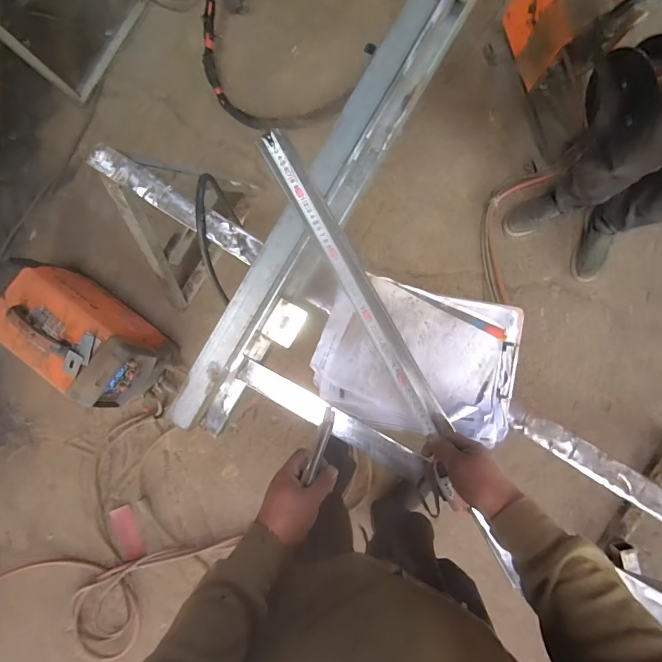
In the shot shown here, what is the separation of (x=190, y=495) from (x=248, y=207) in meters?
1.084

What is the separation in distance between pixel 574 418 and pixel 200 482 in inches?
52.80

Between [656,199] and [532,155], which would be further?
[532,155]

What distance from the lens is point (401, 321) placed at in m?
0.652

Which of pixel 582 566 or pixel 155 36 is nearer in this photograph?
pixel 582 566

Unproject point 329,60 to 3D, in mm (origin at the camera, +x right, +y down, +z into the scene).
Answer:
(-6, -977, 1354)

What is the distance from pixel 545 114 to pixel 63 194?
1.782 metres

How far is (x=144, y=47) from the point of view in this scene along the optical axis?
1395 mm

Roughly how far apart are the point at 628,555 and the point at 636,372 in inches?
23.13

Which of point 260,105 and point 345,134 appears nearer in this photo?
point 345,134

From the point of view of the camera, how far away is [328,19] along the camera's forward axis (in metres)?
1.366

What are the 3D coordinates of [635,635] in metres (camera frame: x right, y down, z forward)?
(0.260, 0.259, 0.340)

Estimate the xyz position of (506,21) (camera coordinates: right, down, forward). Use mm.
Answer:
(585, -1036, 1264)

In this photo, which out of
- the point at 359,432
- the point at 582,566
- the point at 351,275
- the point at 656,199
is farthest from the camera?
the point at 656,199

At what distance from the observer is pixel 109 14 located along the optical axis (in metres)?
1.464

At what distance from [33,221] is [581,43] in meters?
1.914

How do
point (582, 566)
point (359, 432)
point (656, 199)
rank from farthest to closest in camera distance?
point (656, 199) → point (359, 432) → point (582, 566)

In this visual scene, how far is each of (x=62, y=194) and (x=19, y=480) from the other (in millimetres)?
1100

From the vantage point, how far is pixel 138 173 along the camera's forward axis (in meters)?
0.691

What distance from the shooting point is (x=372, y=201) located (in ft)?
4.636

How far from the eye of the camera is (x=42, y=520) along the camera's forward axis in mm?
1428

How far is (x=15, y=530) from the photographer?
4.801 feet

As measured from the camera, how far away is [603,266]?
52.50 inches
